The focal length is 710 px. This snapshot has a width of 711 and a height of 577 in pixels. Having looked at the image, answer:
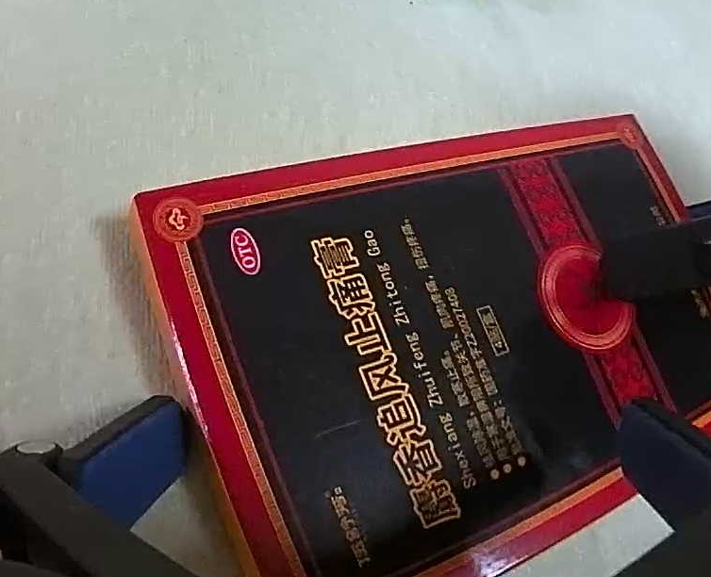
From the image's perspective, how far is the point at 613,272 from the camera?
177mm

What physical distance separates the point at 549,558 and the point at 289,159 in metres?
0.130

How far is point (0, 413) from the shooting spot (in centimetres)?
13.8

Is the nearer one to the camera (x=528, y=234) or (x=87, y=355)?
(x=87, y=355)

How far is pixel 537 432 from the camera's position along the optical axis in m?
0.158

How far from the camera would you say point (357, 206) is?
0.548 ft

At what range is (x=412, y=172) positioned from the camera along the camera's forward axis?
176 millimetres

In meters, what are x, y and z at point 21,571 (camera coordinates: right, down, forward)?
(-0.035, 0.029, 0.063)

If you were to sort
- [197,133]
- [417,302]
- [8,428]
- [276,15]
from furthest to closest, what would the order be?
[276,15]
[197,133]
[417,302]
[8,428]

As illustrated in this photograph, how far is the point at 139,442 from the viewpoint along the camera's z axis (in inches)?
4.90

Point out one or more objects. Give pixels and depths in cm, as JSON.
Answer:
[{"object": "blanket", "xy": [237, 70], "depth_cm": 21.5}]

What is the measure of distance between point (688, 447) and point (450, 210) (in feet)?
0.284

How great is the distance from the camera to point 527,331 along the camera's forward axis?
0.550 ft

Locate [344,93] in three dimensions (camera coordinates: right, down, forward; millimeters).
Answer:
(-4, -64, 226)

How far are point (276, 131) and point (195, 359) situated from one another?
0.089 meters

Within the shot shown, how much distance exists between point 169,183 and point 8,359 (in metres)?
0.066

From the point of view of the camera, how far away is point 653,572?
0.065 m

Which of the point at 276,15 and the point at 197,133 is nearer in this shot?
the point at 197,133
